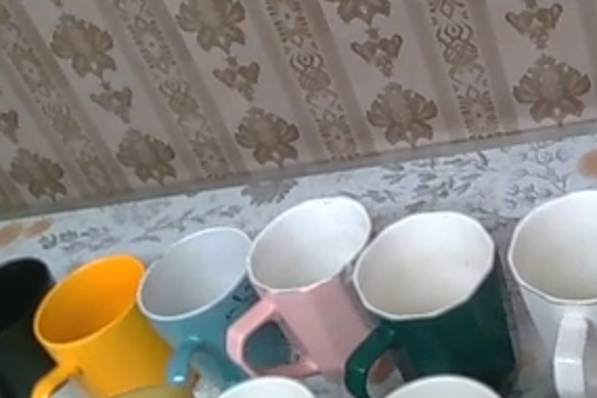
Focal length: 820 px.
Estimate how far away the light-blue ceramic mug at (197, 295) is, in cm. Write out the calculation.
True span ≈ 9.6 cm
Endpoints: (197, 233), (197, 371)
Apparent span = 371 - 233 = 138 px
Depth = focal length * true span / apparent span = 820 * 9.6 / 138 = 57.0 cm
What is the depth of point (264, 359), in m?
0.520
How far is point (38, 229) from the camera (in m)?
0.840
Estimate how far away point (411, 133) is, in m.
0.783
